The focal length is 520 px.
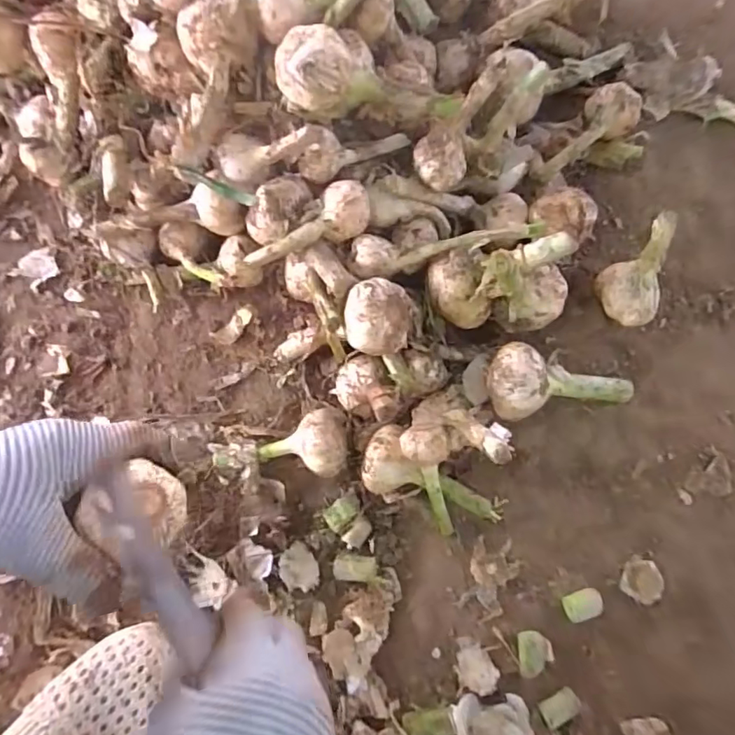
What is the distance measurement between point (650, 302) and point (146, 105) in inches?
17.76

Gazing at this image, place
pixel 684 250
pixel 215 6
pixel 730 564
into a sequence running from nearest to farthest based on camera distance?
pixel 215 6, pixel 730 564, pixel 684 250

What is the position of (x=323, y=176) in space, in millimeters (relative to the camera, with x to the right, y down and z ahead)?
(-33, -145, 394)

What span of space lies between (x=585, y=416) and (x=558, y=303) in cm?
9.7

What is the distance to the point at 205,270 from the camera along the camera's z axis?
43.8 cm

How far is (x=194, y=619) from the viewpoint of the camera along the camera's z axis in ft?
0.841

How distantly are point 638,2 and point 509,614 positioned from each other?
624mm

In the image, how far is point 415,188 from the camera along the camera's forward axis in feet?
1.328

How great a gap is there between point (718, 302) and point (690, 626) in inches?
10.52

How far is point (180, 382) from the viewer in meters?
0.448

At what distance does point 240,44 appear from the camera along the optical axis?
14.72 inches

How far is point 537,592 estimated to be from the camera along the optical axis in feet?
1.313

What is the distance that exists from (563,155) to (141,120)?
1.218ft

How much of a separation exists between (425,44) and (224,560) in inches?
18.61

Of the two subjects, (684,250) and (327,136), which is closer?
(327,136)

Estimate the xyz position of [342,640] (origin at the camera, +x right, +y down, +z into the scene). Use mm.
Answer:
(-19, 204, 386)

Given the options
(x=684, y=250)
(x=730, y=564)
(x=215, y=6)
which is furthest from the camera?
(x=684, y=250)

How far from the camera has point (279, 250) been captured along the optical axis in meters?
0.387

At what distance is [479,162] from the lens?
0.411 meters

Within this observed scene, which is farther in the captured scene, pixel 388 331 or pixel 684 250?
pixel 684 250

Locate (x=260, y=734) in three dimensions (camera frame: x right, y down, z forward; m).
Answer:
(-0.048, 0.165, 0.232)

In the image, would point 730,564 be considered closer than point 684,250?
Yes

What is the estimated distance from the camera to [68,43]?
44.3 cm
